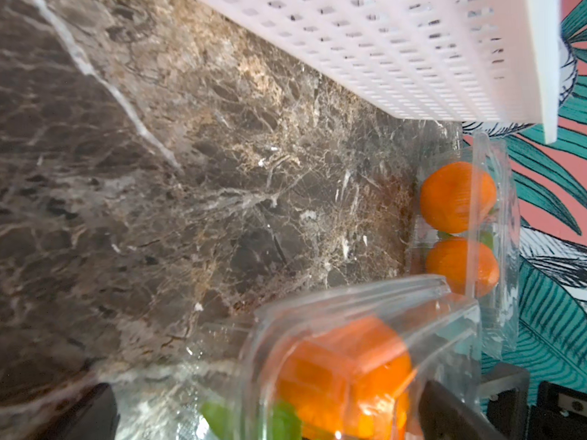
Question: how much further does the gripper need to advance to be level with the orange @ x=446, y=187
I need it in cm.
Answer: 20.8

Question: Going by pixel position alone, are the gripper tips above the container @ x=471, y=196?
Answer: no

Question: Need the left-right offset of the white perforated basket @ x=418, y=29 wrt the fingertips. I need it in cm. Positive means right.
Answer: 5.5

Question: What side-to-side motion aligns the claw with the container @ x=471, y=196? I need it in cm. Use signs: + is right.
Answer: 18.1

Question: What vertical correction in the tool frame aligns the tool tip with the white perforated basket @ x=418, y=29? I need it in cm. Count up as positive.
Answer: 9.6

